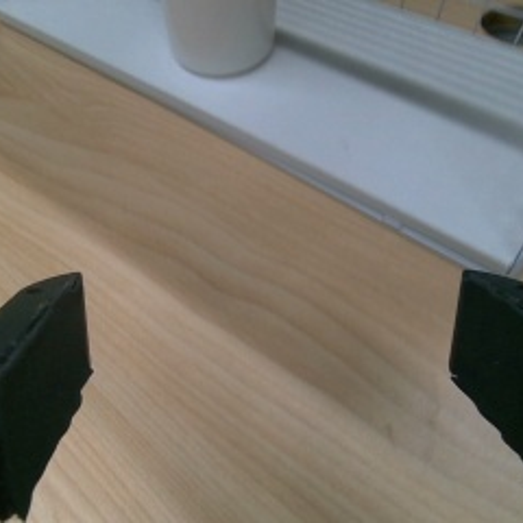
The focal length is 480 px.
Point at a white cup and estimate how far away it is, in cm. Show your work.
Location: (221, 33)
Edges: (171, 39), (273, 39)
Apparent span = 273 - 171 = 102 px
True span ≈ 6.0 cm
Depth = focal length * true span / apparent span = 480 * 6.0 / 102 = 28.2 cm
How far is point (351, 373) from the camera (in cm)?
19.9
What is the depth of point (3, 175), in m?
0.273
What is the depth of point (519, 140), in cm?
24.5
